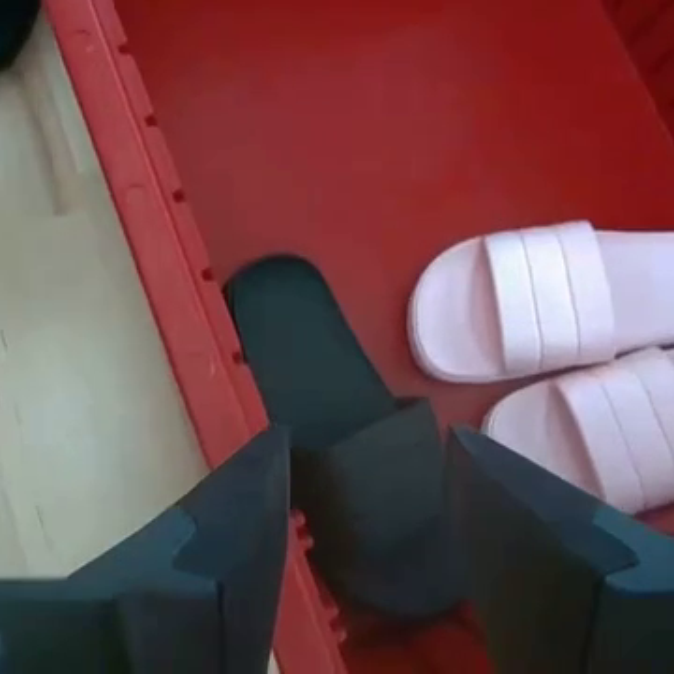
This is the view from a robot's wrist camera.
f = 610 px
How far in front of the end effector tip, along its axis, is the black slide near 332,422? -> Ignoring sideways offset, the black slide near 332,422 is ahead of the fingertips along the tool axis by 226 mm.
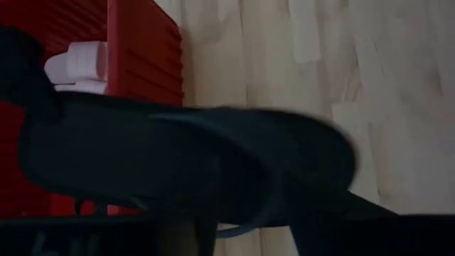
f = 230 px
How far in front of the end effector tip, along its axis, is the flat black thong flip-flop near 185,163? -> Ignoring sideways offset, the flat black thong flip-flop near 185,163 is ahead of the fingertips along the tool axis by 64 mm.
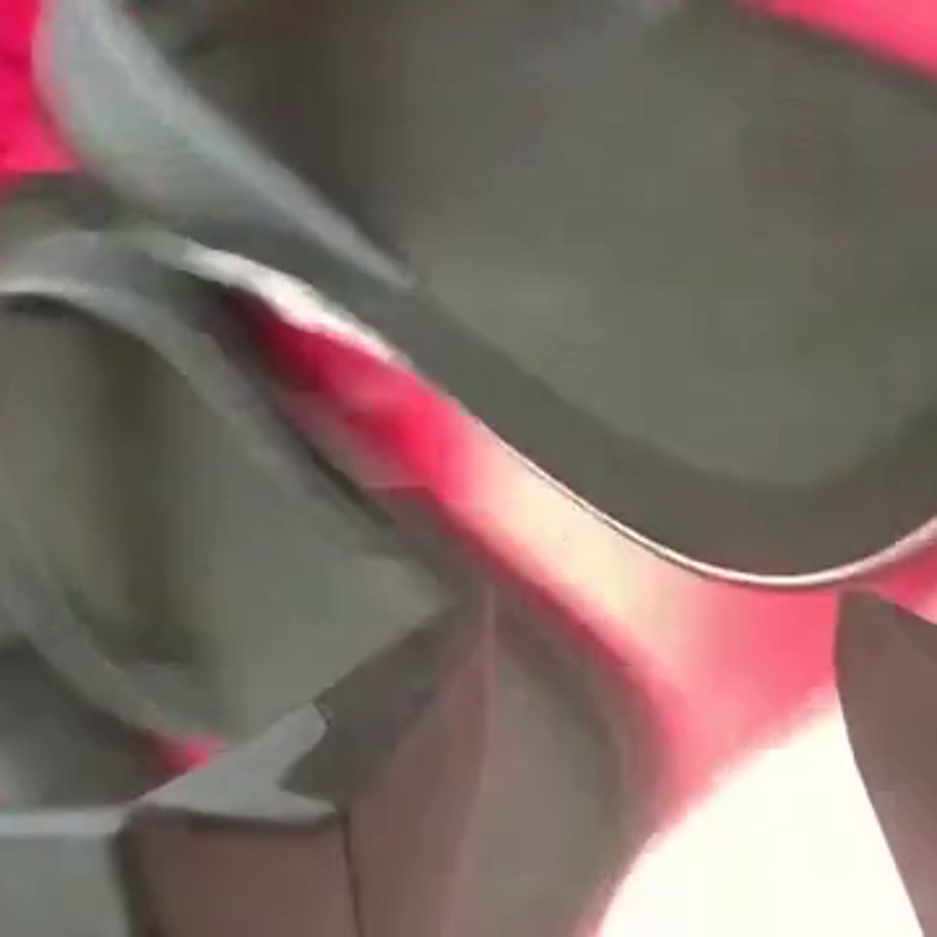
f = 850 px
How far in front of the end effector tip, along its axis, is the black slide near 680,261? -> Ignoring sideways offset, the black slide near 680,261 is ahead of the fingertips along the tool axis by 92 mm.
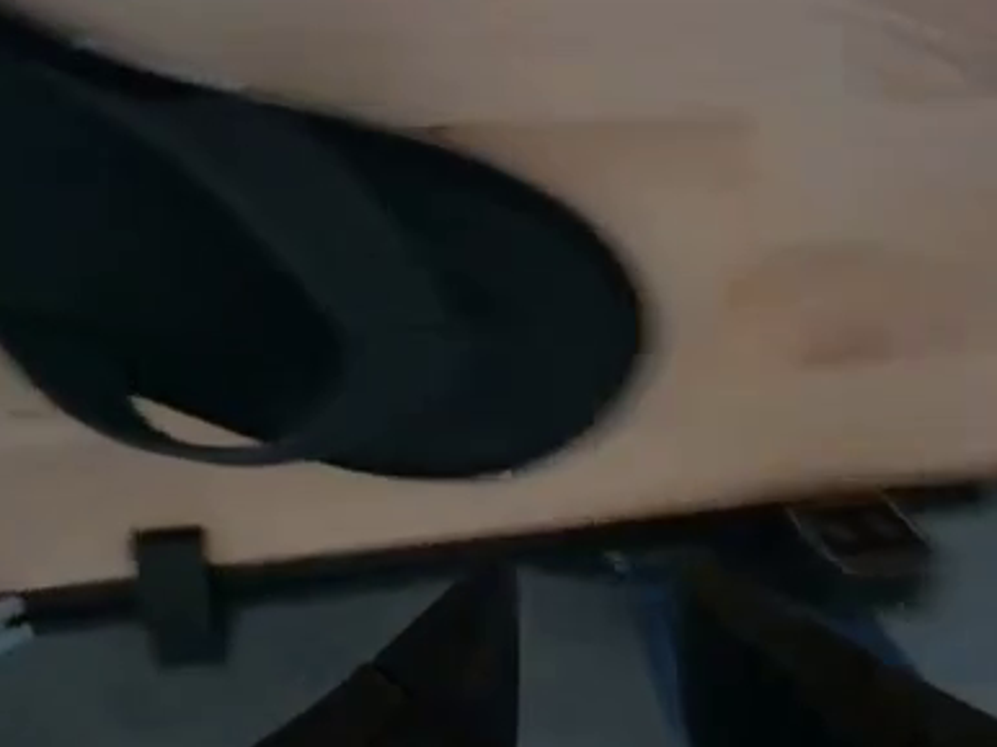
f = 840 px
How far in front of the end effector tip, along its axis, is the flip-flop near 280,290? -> Ignoring sideways offset, the flip-flop is ahead of the fingertips along the tool axis by 139 mm.
